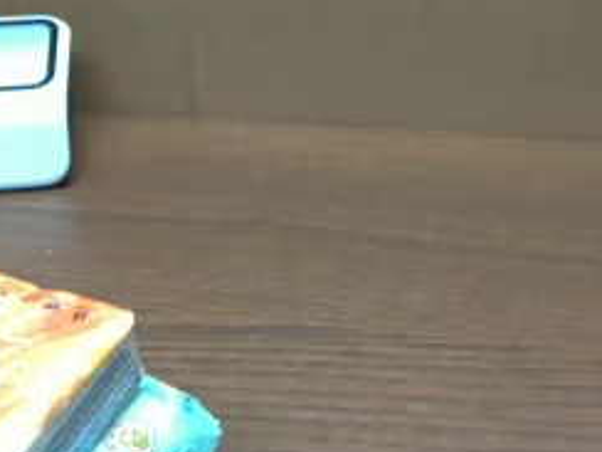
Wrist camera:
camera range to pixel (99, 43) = 62.4 centimetres
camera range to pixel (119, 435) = 19.8 centimetres
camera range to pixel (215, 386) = 37.7 centimetres
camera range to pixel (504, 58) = 58.7 centimetres
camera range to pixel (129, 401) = 20.3 centimetres
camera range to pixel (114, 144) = 60.0 centimetres
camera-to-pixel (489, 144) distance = 60.9 centimetres
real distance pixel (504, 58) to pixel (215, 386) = 34.4 centimetres
